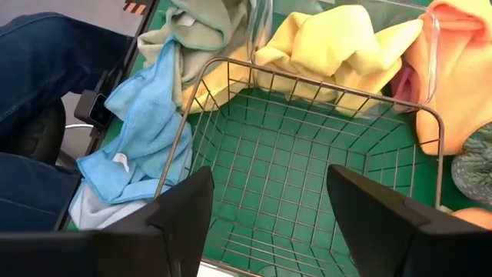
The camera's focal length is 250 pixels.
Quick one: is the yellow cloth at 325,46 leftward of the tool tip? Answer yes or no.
no
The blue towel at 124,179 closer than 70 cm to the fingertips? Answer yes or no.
yes
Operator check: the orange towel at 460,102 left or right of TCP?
right
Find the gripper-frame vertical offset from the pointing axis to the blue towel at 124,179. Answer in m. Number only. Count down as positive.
0.128
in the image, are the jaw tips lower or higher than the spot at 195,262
higher
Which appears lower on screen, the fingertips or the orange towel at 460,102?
the fingertips
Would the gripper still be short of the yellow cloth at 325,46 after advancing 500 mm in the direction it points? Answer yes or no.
no
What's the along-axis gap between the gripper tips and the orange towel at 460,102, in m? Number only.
0.266
